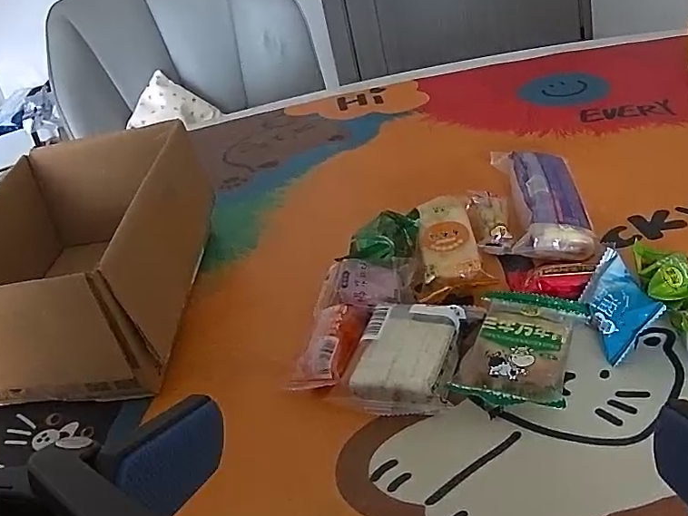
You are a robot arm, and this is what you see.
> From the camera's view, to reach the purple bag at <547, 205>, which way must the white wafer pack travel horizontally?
Right.
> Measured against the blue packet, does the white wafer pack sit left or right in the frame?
Left.
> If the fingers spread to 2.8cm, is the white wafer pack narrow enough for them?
No.
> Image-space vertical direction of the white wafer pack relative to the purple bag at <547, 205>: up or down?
Down.
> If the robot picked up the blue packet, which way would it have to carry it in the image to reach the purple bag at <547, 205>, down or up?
Up.
